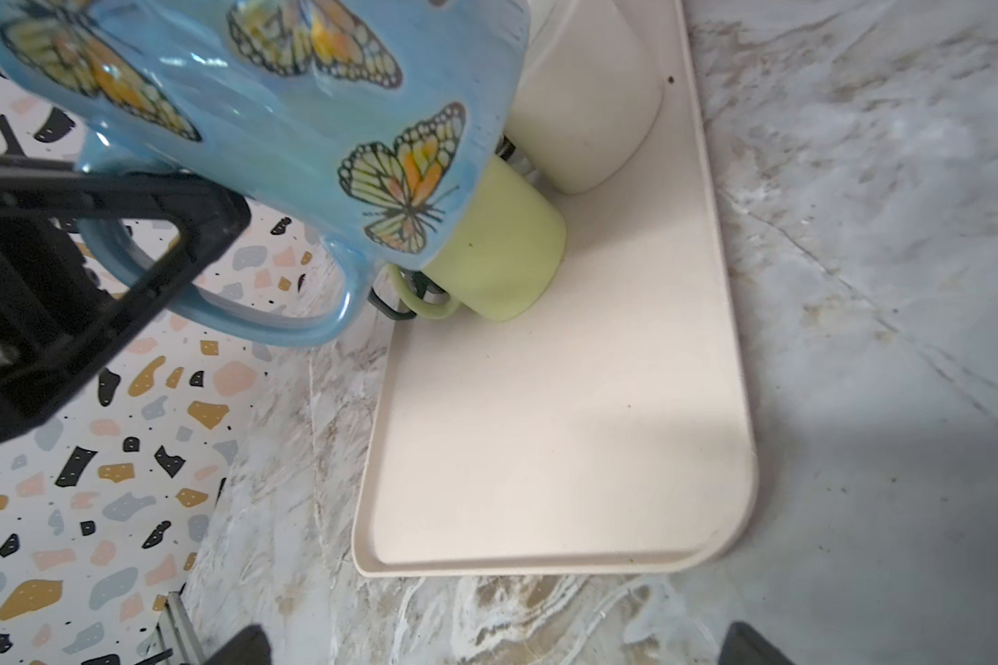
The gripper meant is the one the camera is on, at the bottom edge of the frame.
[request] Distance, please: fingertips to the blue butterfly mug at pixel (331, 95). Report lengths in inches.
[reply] Around 4.9 inches
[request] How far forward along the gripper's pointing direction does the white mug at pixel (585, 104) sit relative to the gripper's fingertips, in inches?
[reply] Around 8.7 inches
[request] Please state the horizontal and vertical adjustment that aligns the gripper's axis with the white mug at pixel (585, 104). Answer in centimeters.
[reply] 4.5 centimeters to the right and 10.5 centimeters up
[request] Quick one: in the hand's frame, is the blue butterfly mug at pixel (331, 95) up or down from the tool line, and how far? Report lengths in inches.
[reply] 3.8 inches up
